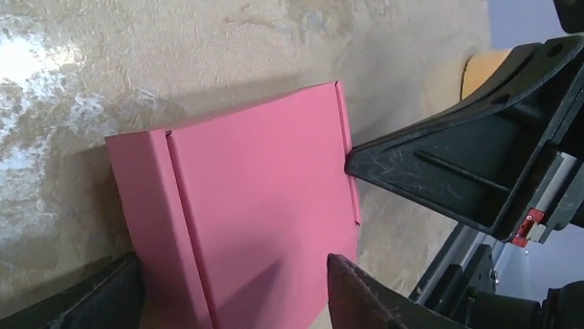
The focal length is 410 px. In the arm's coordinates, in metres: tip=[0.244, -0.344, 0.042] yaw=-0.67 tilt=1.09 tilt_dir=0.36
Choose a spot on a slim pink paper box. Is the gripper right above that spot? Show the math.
Slim pink paper box: pixel (241, 198)
Going straight down, the gripper lands at: (235, 261)
Gap right in the picture ≈ -0.002 m
Gap up in the picture ≈ 0.023 m
Picture right, in the arm's axes = (cos(yaw), sin(yaw)) = (cos(-0.67), sin(-0.67)) = (0.784, -0.621)
Picture up, in the arm's axes = (-sin(yaw), cos(yaw)) = (0.621, 0.784)
Move = gap right × picture right + gap up × picture up = -0.002 × (0.784, -0.621) + 0.023 × (0.621, 0.784) = (0.013, 0.019) m
New position = tip + move = (0.244, -0.344) + (0.013, 0.019) = (0.257, -0.325) m
Distance to move = √(0.013² + 0.019²) = 0.023 m
Lined up (within 0.02 m)? 0.023 ≥ 0.02, so no
